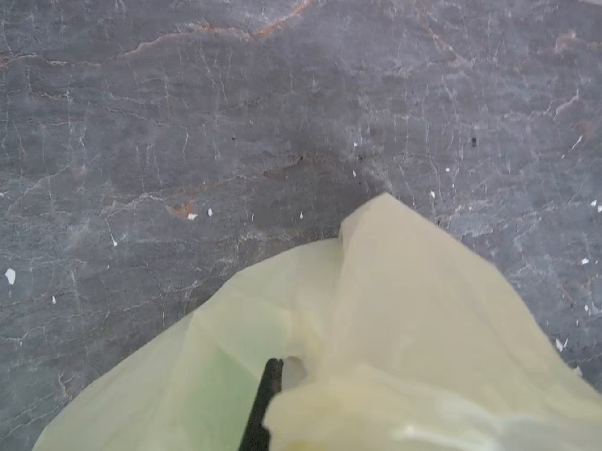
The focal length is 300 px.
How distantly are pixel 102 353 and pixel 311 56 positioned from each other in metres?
0.277

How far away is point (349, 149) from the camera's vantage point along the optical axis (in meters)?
0.260

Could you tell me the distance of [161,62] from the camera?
9.42 inches

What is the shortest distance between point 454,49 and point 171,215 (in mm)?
298

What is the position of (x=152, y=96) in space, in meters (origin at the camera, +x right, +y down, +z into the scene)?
(-0.122, -0.099, 0.235)

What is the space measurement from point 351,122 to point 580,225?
0.233 metres

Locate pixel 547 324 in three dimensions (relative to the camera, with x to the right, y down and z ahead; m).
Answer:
(0.211, 0.079, 0.275)

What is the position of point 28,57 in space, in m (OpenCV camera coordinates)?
(-0.218, -0.126, 0.222)

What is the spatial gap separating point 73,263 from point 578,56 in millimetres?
502

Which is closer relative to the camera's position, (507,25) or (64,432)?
(64,432)

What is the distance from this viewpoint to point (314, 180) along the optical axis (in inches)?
9.90

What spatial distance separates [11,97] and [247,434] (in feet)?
0.967

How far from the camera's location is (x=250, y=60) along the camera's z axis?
0.830 feet

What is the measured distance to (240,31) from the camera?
254 mm

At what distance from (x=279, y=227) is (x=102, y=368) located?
157mm

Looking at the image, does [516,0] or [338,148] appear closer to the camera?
[338,148]

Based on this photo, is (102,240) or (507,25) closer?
(102,240)

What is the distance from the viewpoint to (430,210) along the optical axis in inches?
10.51

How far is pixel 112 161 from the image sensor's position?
0.225 meters

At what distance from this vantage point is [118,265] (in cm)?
21.8

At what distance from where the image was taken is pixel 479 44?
29.6cm
